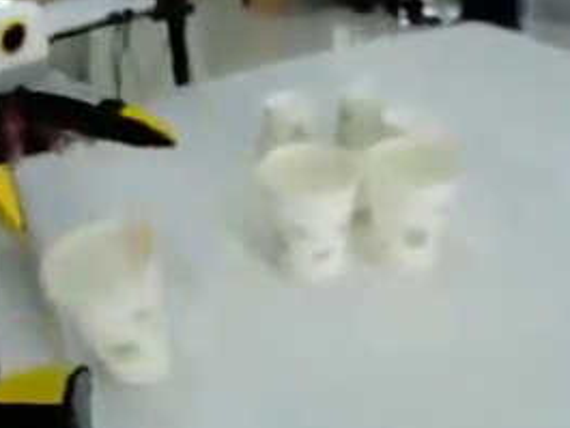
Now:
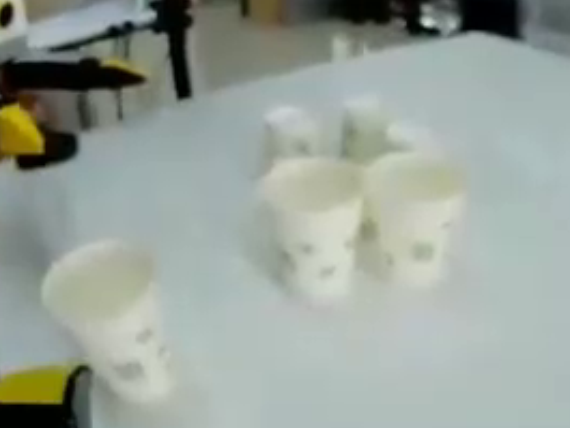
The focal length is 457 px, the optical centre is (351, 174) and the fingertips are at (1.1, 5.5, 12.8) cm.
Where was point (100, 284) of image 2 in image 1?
[97, 266]
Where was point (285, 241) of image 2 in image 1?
[280, 225]
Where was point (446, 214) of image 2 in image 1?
[440, 200]
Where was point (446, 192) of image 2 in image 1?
[441, 178]
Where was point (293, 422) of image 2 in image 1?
[286, 404]
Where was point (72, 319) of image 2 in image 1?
[69, 300]
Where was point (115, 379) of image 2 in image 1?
[111, 360]
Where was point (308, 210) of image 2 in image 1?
[303, 194]
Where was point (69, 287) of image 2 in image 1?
[67, 268]
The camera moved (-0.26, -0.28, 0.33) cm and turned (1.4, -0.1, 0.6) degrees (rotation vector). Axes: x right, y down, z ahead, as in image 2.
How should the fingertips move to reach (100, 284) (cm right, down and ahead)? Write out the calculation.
In image 1: (97, 266)
Lens distortion: too large to triangulate
Depth by eye ≈ 23.0 cm
Right of the camera ≈ -14.5 cm
Down from the camera ≈ 6.4 cm
From the fingertips = (right, down, depth) - fingertips = (-14.5, 6.4, 23.0) - (1.1, 5.5, 12.8) = (-15.6, 0.9, 10.2) cm
Is that point where the fingertips would close? no
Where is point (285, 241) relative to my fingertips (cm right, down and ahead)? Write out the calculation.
In image 1: (280, 225)
Lens distortion: small
Without the rotation = (280, 225) rotated by (-1.4, 0.1, -0.6) degrees = (281, 237)
Shift in x = 281 - 285 = -4 px, too small to triangulate
Depth by eye ≈ 31.4 cm
Right of the camera = (x - centre x) * depth / focal length = (285 - 351) * 31.4 / 457 = -4.5 cm
Down from the camera = (y - centre y) * depth / focal length = (241 - 174) * 31.4 / 457 = 4.6 cm
From the fingertips = (right, down, depth) - fingertips = (-4.5, 4.6, 31.4) - (1.1, 5.5, 12.8) = (-5.6, -0.9, 18.6) cm
Is that point where the fingertips would close? no
